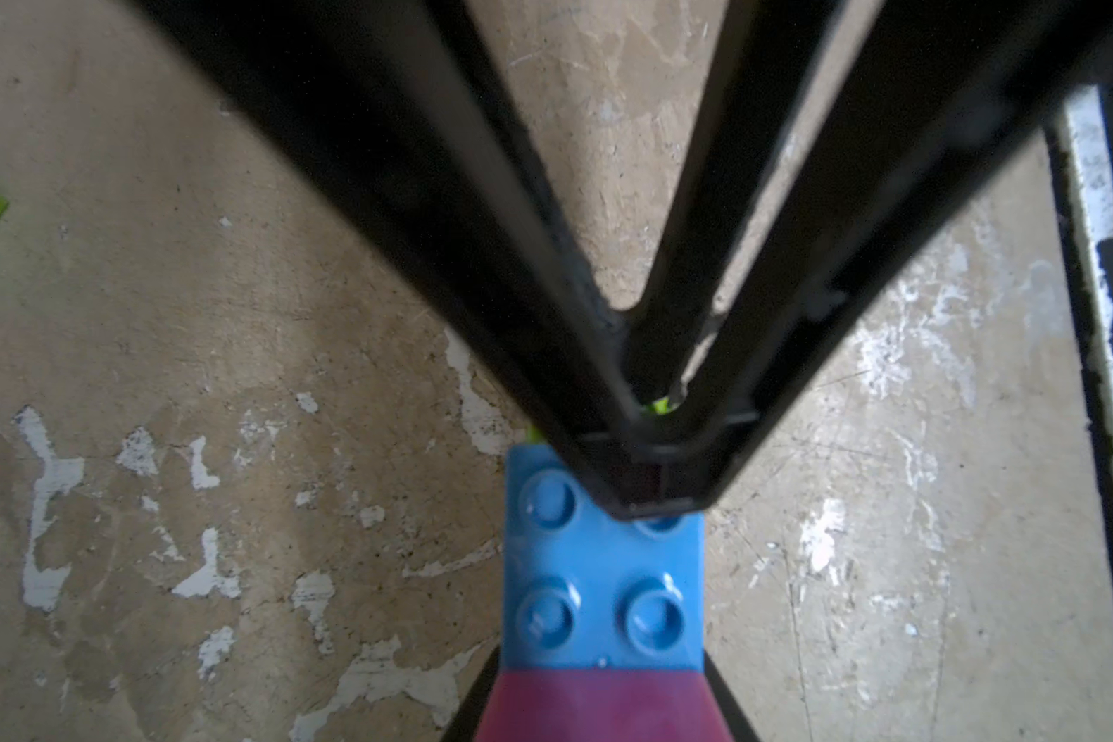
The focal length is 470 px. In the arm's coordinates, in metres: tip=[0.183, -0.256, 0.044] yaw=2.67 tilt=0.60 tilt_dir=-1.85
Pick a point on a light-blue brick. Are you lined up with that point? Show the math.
Light-blue brick: pixel (607, 578)
Where the gripper would land if lowered vertically: (621, 614)
Error right in the image ≈ 0.003 m
Error up in the image ≈ 0.022 m
Image right, in the arm's axes = (cos(yaw), sin(yaw)) = (cos(2.67), sin(2.67)) = (-0.891, 0.454)
Image up, in the arm's axes = (-sin(yaw), cos(yaw)) = (-0.454, -0.891)
Move = error right * image right + error up * image up = 0.003 * (-0.891, 0.454) + 0.022 * (-0.454, -0.891) = (-0.013, -0.018) m
New position = tip + move = (0.183, -0.256) + (-0.013, -0.018) = (0.170, -0.274) m
Distance to move = sqrt((-0.013)^2 + (-0.018)^2) = 0.022 m
Lined up (within 0.02 m)? 0.022 >= 0.02, so no
